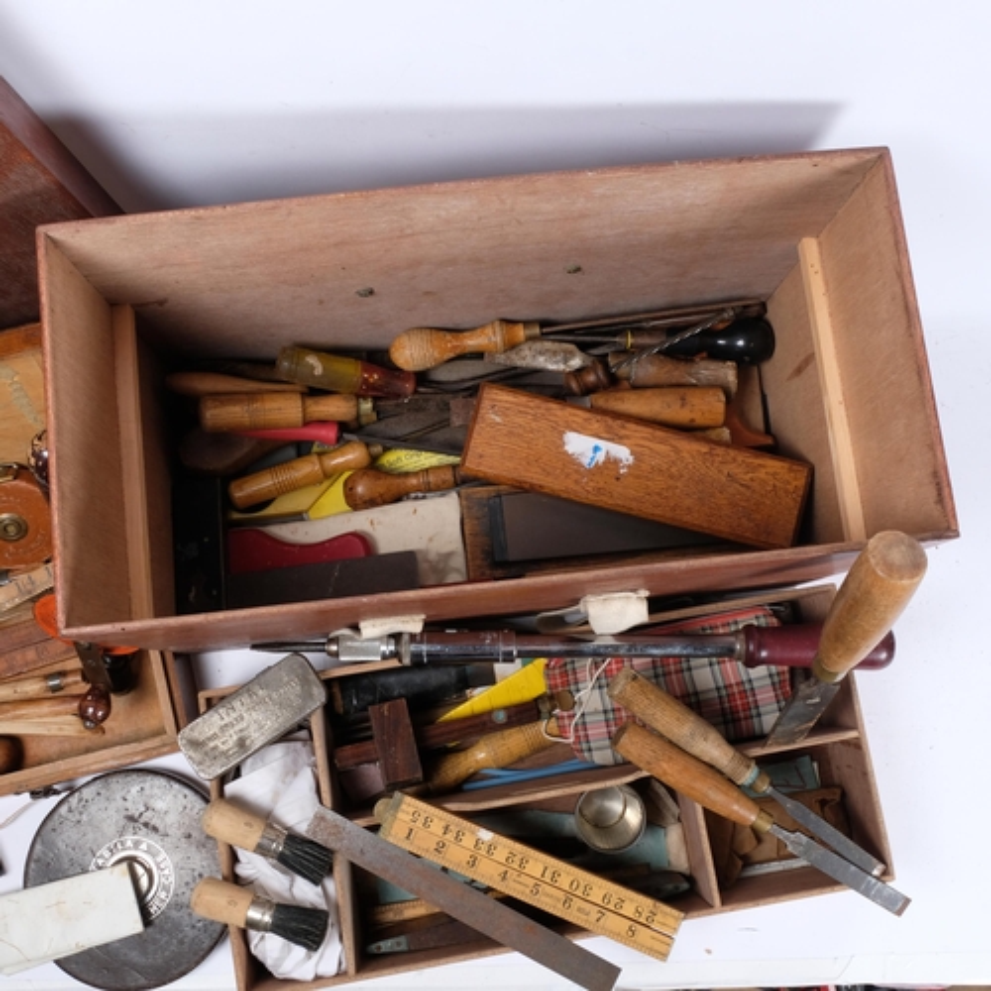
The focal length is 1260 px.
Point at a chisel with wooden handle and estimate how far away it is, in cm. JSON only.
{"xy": [744, 807], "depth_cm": 89.3}
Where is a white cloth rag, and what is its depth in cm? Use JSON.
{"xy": [268, 879], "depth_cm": 93.8}
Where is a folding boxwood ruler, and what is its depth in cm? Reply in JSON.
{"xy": [530, 877], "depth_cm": 91.5}
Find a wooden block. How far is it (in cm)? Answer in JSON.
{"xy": [637, 468], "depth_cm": 94.7}
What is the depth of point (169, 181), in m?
0.92
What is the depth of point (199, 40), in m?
0.80
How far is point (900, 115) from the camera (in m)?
0.90
